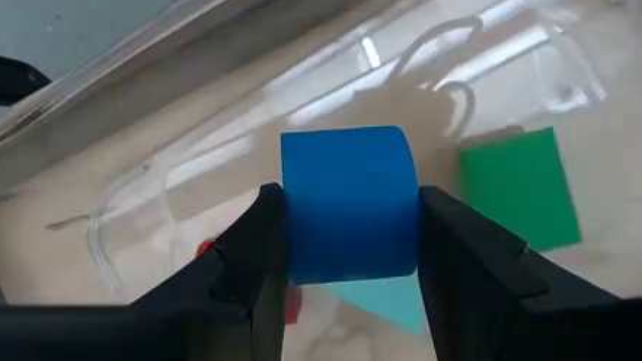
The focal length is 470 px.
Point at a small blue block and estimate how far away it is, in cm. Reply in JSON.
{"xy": [348, 203], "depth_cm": 9.7}
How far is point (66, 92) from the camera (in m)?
0.18
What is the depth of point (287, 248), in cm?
9.5
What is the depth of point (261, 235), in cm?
8.0
